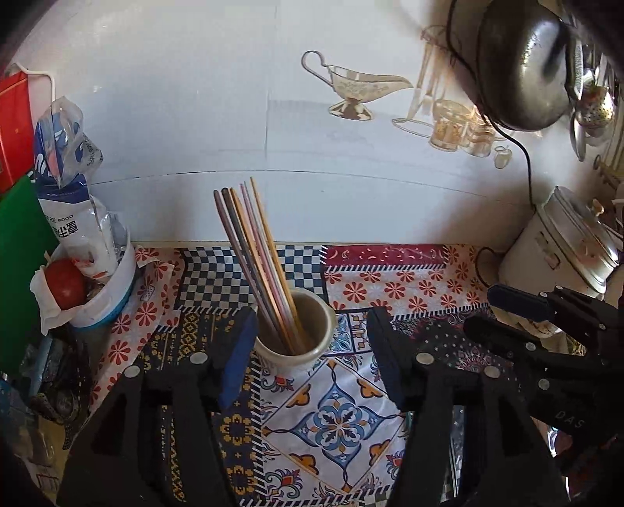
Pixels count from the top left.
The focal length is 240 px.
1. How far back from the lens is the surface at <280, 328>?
From the lens, the surface at <280, 328> is about 0.264 metres away.
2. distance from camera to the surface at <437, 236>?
The camera sees the surface at <437, 236> at a depth of 0.419 metres.
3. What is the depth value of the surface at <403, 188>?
The surface at <403, 188> appears at a camera distance of 0.336 metres.
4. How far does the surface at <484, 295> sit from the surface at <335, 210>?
The 3D distance between the surface at <335, 210> and the surface at <484, 295> comes to 0.375 metres.
